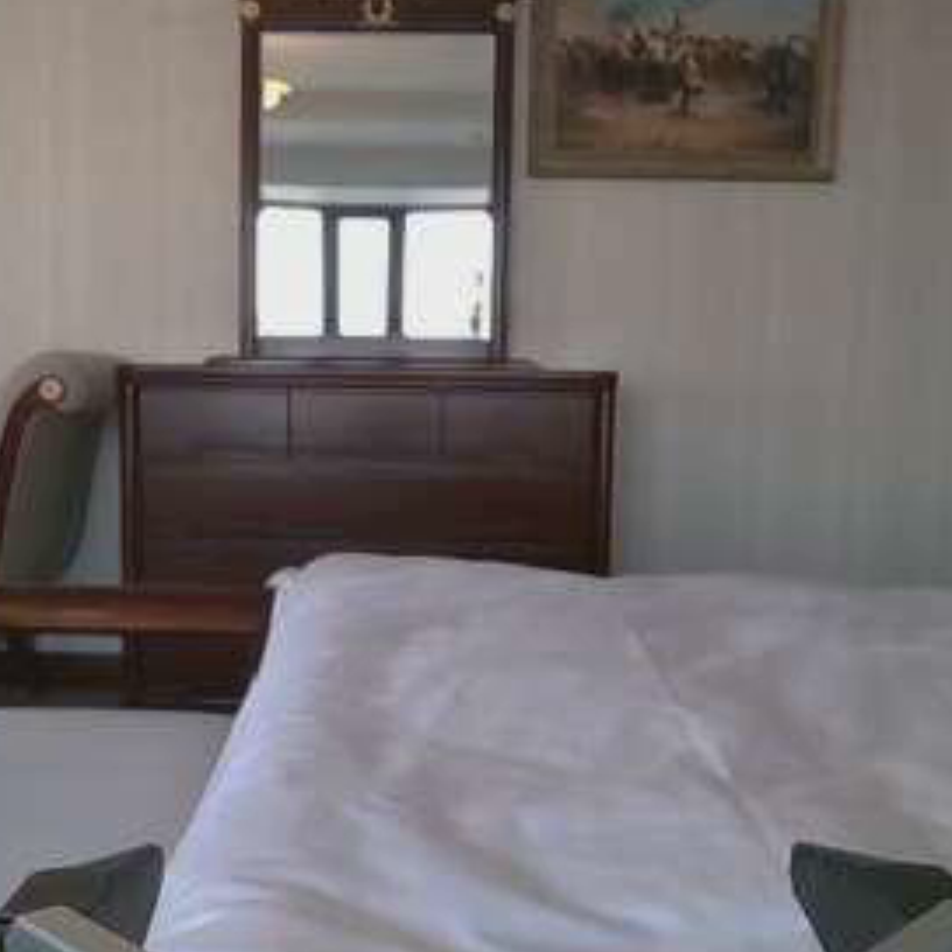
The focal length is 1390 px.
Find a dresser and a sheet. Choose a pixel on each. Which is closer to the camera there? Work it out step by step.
Dresser: pixel (253, 467), depth ≈ 323.4 cm
Sheet: pixel (495, 775), depth ≈ 84.9 cm
Compare the depths: 84.9 < 323.4
Closer: sheet
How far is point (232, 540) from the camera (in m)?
3.257
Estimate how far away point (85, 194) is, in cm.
363.0
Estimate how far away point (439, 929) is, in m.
0.620
